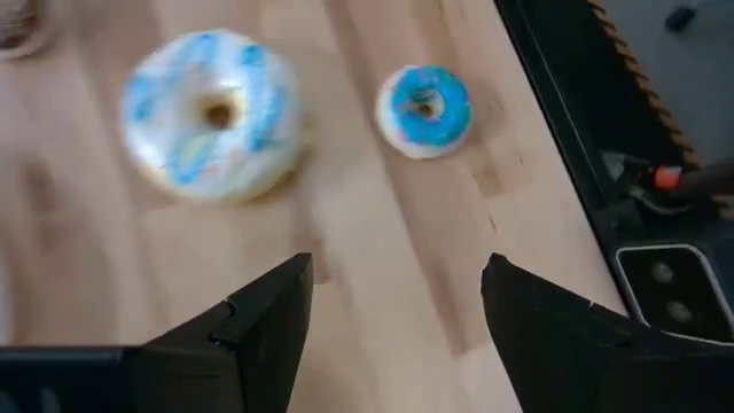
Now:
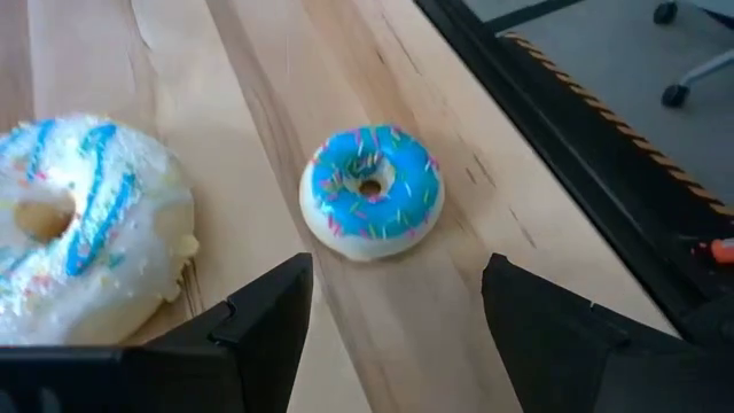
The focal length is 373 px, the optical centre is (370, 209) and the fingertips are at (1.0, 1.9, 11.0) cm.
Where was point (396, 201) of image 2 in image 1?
[444, 124]
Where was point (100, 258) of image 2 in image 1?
[269, 141]
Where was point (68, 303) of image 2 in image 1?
[251, 167]
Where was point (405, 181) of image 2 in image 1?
[451, 112]
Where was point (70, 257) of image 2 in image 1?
[250, 139]
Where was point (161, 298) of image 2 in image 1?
[287, 170]
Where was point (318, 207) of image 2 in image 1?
[393, 121]
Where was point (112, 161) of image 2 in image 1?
[269, 76]
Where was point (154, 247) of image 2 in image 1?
[295, 137]
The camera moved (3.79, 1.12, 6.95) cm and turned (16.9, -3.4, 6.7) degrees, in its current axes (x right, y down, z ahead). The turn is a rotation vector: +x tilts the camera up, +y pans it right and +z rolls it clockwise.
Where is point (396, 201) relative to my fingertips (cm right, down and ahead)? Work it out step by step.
Match in image 1: (444, 124)
Lens distortion: small
Without the rotation = (444, 124) rotated by (-16.9, 3.4, -6.7) degrees = (461, 226)
Disparity in x = 461 - 396 = 65 px
Pixels from centre = 461 - 370 = 91 px
Depth = (focal length × move right - pixels from centre × move ahead) / disparity = (373 × 3.79 - 91 × 6.95) / 65 = (1413.67 - 632.45) / 65 = 781.22 / 65 = 12.0 cm
Right of the camera = (x - centre x) × depth / focal length = (396 - 370) × 12.0 / 373 = 0.8 cm
Down from the camera = (y - centre y) × depth / focal length = (201 - 209) × 12.0 / 373 = -0.3 cm
From the fingertips = (right, down, depth) - fingertips = (0.8, -0.3, 12.0) - (1.0, 1.9, 11.0) = (-0.2, -2.2, 1.0) cm
Would closing now pinch that exact spot? no
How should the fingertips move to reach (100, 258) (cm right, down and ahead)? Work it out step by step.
Match in image 1: (269, 141)
Lens distortion: small
Without the rotation = (269, 141) rotated by (-16.9, 3.4, -6.7) degrees = (292, 263)
Disparity in x = 292 - 100 = 192 px
Pixels from centre = 292 - 370 = -78 px
Depth = (focal length × move right - pixels from centre × move ahead) / disparity = (373 × 3.79 - (-78) × 6.95) / 192 = (1413.67 - (-542.1)) / 192 = 1955.77 / 192 = 10.2 cm
Right of the camera = (x - centre x) × depth / focal length = (100 - 370) × 10.2 / 373 = -7.4 cm
Down from the camera = (y - centre y) × depth / focal length = (258 - 209) × 10.2 / 373 = 1.3 cm
From the fingertips = (right, down, depth) - fingertips = (-7.4, 1.3, 10.2) - (1.0, 1.9, 11.0) = (-8.4, -0.6, -0.8) cm
Would closing now pinch that exact spot? no
